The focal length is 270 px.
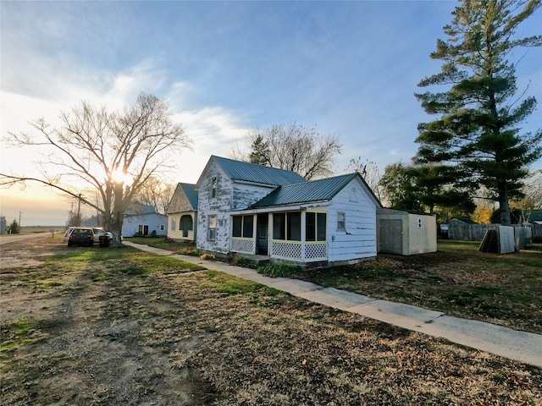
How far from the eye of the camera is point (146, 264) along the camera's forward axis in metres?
13.1

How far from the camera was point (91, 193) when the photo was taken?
1171 inches

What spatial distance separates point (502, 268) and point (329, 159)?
24.8 meters

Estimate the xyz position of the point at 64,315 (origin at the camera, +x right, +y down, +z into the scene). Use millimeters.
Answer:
(-4352, 2368, 5641)

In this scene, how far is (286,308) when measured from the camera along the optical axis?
625 cm

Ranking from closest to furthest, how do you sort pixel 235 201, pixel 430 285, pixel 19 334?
pixel 19 334
pixel 430 285
pixel 235 201

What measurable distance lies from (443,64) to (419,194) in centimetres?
1112

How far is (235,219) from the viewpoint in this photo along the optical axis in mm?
15961

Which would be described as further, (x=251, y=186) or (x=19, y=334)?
(x=251, y=186)

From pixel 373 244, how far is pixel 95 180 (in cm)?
2298

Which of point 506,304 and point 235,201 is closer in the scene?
point 506,304

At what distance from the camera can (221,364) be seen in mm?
3617

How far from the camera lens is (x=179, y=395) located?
116 inches

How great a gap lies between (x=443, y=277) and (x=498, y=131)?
17923 mm

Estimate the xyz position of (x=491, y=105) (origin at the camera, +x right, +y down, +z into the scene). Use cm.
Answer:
(1763, -782, 2136)

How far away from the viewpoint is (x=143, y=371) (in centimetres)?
342

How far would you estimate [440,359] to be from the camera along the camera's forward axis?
3.83 m

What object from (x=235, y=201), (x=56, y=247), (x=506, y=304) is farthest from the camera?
(x=56, y=247)

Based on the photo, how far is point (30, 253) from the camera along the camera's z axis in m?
17.4

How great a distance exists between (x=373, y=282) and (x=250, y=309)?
5.04 metres

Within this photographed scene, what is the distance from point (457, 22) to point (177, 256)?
2881 cm

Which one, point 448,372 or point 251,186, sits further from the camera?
point 251,186

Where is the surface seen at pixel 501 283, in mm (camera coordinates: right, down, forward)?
(7710, 2702, 8930)
